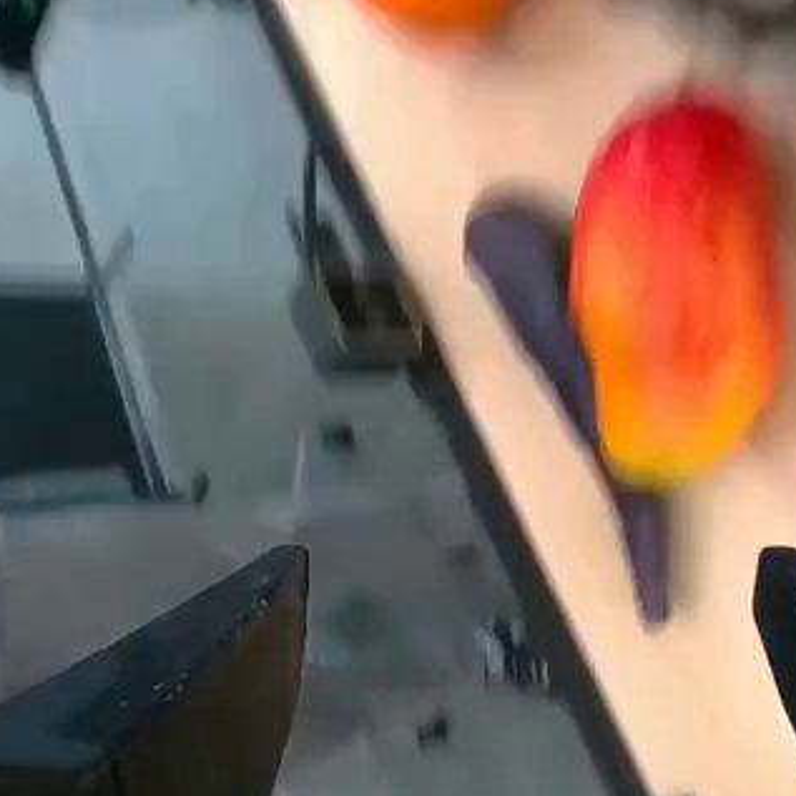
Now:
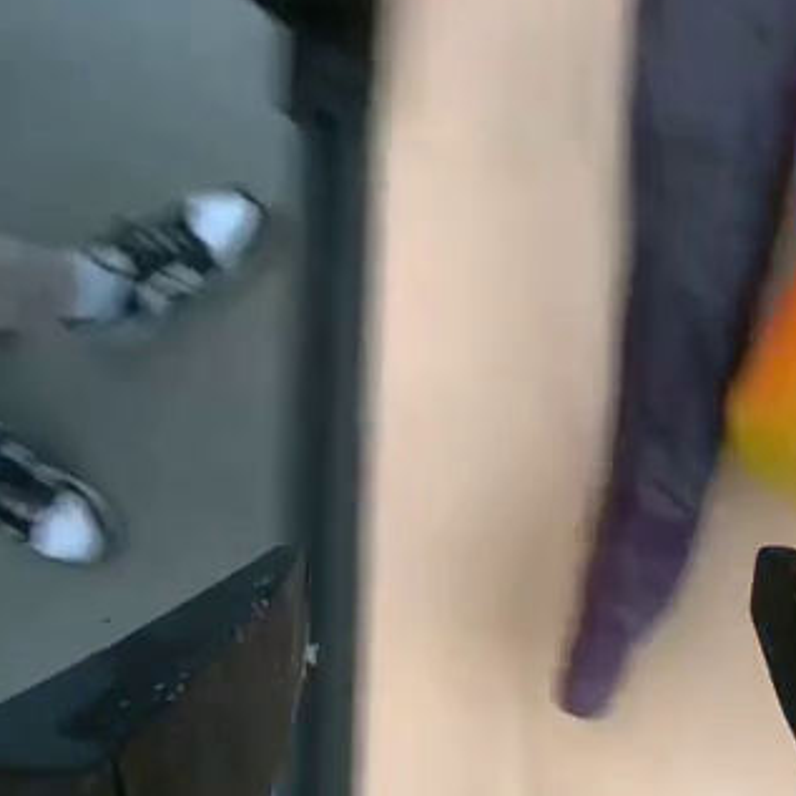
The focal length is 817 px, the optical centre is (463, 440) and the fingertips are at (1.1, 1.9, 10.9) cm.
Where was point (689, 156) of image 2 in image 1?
[551, 353]
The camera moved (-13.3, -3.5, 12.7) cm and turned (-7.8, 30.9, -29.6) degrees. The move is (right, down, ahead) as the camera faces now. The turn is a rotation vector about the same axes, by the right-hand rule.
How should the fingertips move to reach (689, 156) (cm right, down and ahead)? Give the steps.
Match in image 1: (551, 353)
Lens distortion: small
Without the rotation = (551, 353) rotated by (7.8, -30.9, 29.6) degrees = (173, 169)
Parallax in x = 173 - 689 = -516 px
Pixels from centre = 173 - 463 = -290 px
Depth = (focal length * move right - pixels from centre * move ahead) / parallax = (817 * (-13.3) - (-290) * 12.7) / (-516) = (-10866.1 - (-3683)) / (-516) = -7183.1 / (-516) = 13.9 cm
Right of the camera = (x - centre x) * depth / focal length = (689 - 463) * 13.9 / 817 = 3.8 cm
Down from the camera = (y - centre y) * depth / focal length = (156 - 440) * 13.9 / 817 = -4.8 cm
From the fingertips = (right, down, depth) - fingertips = (3.8, -4.8, 13.9) - (1.1, 1.9, 10.9) = (2.7, -6.7, 3.0) cm
Between the fingers? no
